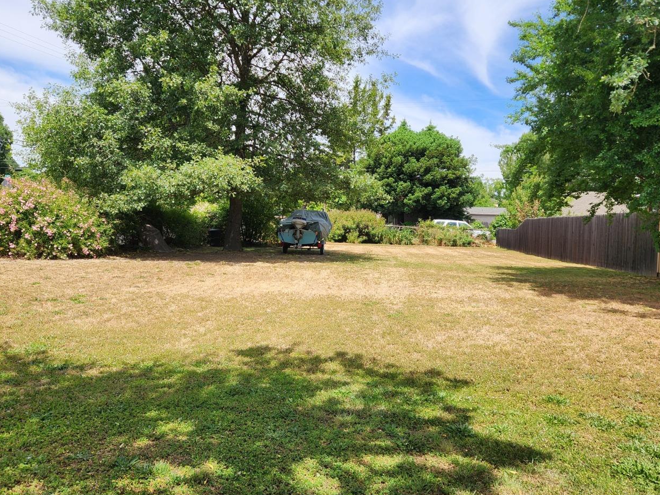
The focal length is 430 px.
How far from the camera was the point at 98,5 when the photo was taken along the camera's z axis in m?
13.6

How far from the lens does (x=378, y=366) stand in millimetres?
4298

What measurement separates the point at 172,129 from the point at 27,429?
42.3 feet

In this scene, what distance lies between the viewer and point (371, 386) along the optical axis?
376cm

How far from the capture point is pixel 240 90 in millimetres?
14260

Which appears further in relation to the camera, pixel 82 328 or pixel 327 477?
pixel 82 328

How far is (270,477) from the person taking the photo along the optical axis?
2.36 metres

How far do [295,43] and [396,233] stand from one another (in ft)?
54.7

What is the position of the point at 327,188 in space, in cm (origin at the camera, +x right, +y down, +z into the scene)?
(-8, -208, 1523)

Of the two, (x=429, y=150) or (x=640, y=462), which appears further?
(x=429, y=150)

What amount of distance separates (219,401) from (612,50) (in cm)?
938

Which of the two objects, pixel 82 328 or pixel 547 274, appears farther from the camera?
pixel 547 274

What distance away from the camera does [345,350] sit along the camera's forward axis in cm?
479

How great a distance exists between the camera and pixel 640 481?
2.45 metres

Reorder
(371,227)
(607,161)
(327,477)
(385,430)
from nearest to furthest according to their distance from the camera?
(327,477)
(385,430)
(607,161)
(371,227)

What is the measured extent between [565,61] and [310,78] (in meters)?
7.66

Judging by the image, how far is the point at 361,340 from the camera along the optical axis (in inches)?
205

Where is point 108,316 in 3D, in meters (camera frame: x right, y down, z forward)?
(-3.01, 0.94, 5.84)

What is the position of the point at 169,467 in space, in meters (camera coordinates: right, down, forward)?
(-0.89, 1.22, 2.40)

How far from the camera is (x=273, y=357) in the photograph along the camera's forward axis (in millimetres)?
4471

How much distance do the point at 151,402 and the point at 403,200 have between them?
3904cm

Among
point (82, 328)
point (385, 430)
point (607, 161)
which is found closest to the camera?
point (385, 430)

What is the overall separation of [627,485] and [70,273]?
33.1 ft
